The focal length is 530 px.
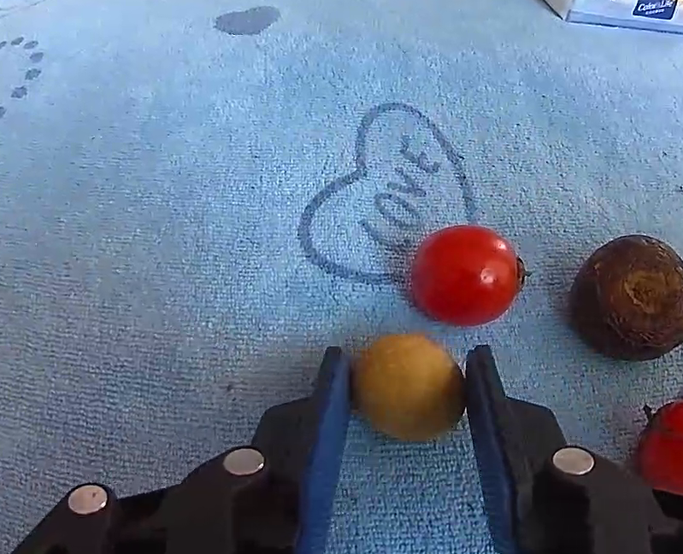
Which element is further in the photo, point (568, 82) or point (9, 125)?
point (568, 82)

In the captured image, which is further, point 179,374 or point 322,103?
point 322,103

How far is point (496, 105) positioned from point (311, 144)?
0.081 meters

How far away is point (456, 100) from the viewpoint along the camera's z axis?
20.4 cm

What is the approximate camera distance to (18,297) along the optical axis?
141 millimetres

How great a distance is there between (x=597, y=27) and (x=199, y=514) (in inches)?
12.06

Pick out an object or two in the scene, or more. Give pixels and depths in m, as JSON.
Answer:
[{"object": "blue tablecloth", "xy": [157, 195], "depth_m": 0.167}]

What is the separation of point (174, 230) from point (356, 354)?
6.9cm

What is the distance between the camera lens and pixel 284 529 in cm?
7.3

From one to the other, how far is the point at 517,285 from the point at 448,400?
0.041 metres

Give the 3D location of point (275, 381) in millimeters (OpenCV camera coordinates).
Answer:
(-17, 27, 135)

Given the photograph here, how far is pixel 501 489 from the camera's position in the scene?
0.078 meters

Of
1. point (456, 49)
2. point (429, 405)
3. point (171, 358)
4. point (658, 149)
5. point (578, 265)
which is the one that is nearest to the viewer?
point (429, 405)

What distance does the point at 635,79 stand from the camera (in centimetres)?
22.2

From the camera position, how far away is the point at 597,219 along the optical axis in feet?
0.566

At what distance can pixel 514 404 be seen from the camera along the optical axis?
97 mm

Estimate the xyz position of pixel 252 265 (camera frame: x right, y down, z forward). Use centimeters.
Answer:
(-2.6, -0.3, 15.5)

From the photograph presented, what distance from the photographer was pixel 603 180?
0.608ft
